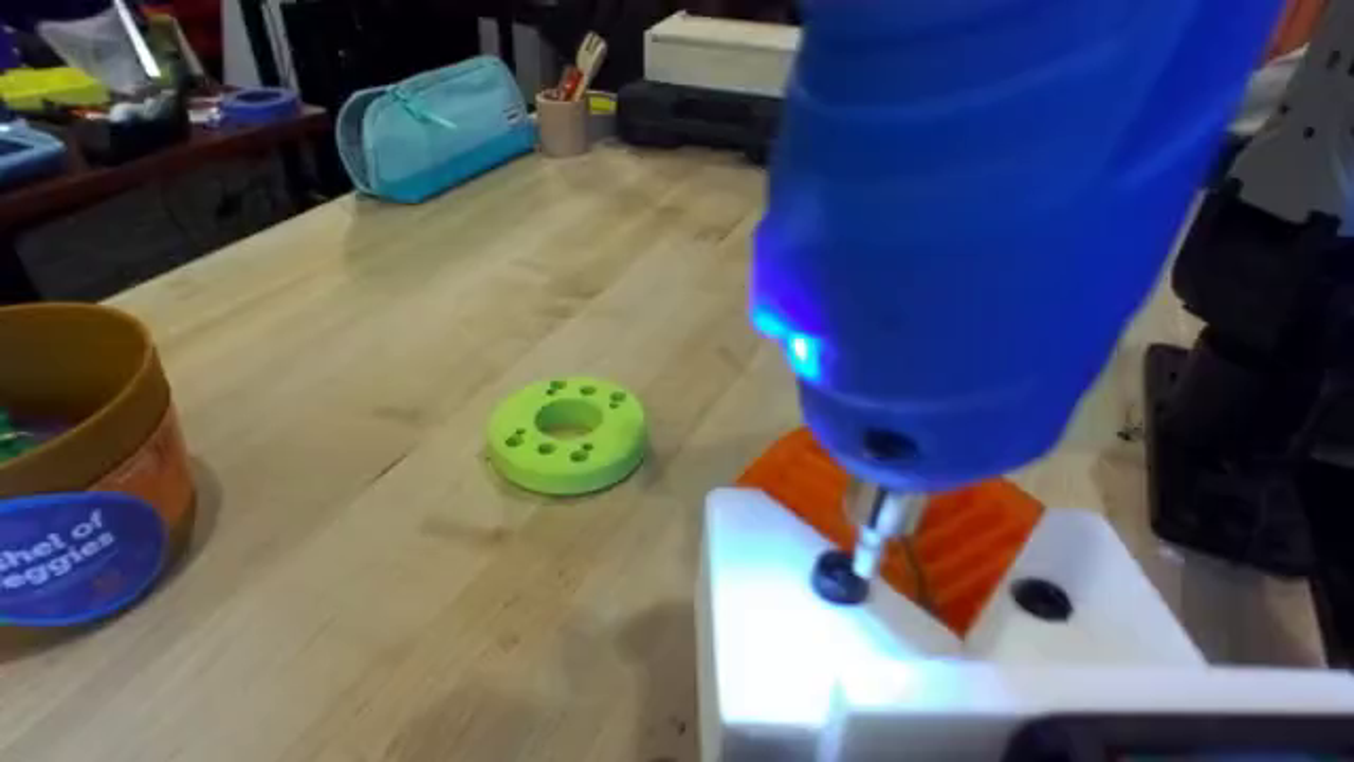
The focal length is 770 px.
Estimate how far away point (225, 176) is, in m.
2.85
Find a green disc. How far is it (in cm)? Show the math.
Pixel: (565, 426)
Edges: (489, 436), (646, 436)
Apparent size = 646 − 489 = 157 px
True size ≈ 8.5 cm
Distance = focal length × true size / apparent size = 770 × 8.5 / 157 = 41.7 cm
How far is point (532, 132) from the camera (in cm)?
84.9
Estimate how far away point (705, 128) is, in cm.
85.0
